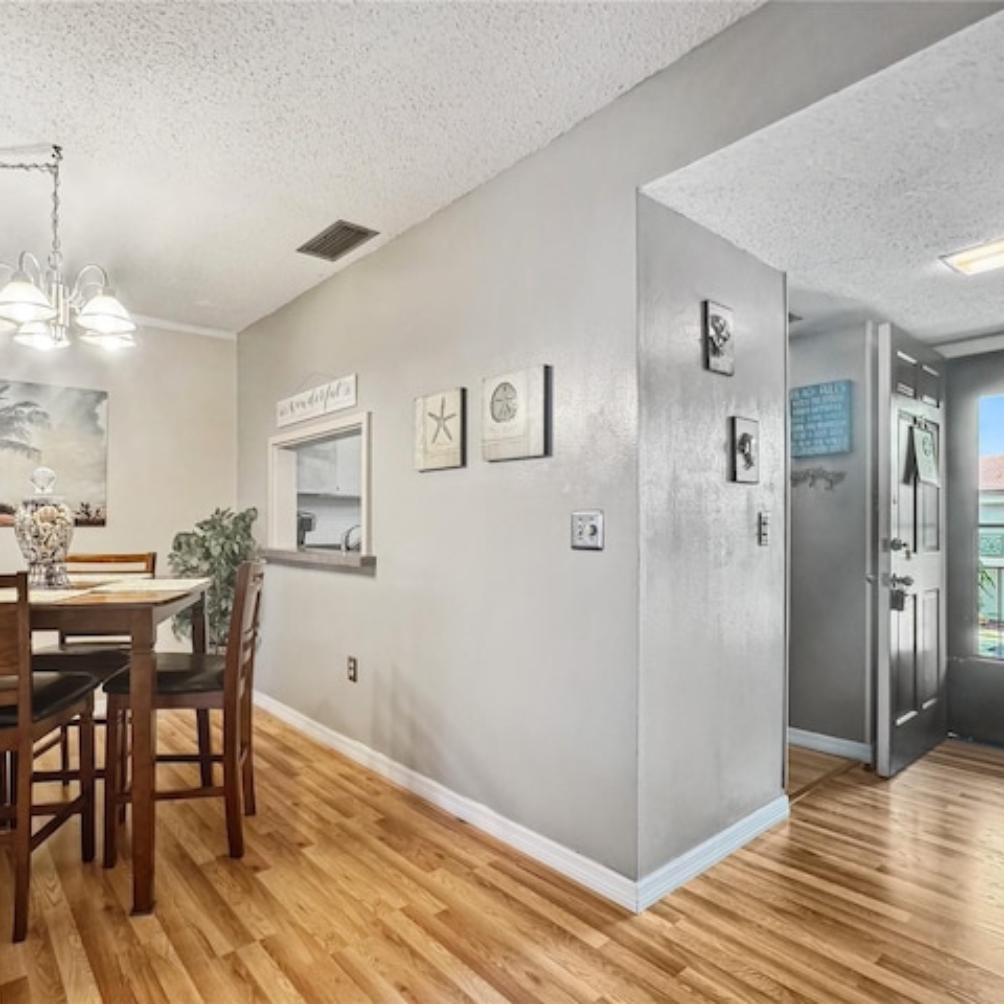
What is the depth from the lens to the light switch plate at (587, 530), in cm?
215.2
